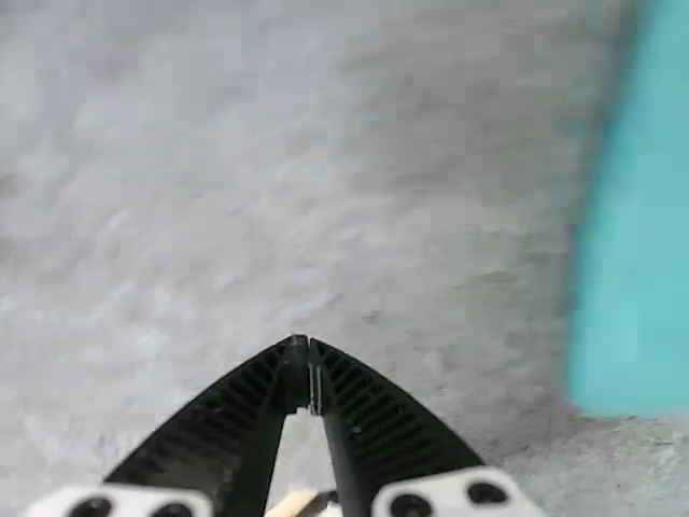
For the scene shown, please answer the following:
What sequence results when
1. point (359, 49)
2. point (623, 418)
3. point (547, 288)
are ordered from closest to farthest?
1. point (359, 49)
2. point (547, 288)
3. point (623, 418)

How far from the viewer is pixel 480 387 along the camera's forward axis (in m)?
0.207

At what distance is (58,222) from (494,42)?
5.63 inches

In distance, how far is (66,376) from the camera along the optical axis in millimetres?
198

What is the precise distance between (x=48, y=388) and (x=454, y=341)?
0.165 meters

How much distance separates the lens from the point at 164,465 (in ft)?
0.267

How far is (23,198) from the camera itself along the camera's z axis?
6.11 inches

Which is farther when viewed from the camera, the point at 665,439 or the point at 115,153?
the point at 665,439

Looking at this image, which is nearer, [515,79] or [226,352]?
[515,79]

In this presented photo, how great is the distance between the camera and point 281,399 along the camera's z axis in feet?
0.362

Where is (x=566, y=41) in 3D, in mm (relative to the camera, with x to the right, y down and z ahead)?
(63, -57, 132)

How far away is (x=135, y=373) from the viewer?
19.8 centimetres

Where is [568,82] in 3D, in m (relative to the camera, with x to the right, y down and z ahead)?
(0.066, -0.048, 0.138)

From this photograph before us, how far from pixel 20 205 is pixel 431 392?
0.550 feet

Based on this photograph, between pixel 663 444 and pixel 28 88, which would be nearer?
pixel 28 88

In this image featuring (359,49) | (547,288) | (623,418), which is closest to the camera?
(359,49)

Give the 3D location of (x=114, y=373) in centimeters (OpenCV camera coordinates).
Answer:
(-8.7, 4.7, 19.7)

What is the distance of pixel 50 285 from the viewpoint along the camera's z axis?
0.173 m

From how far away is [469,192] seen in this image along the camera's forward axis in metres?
0.157

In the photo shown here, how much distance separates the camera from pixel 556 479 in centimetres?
24.5

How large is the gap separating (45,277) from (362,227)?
111 millimetres

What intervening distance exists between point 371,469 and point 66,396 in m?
0.169

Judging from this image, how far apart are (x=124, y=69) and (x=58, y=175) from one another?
41 mm
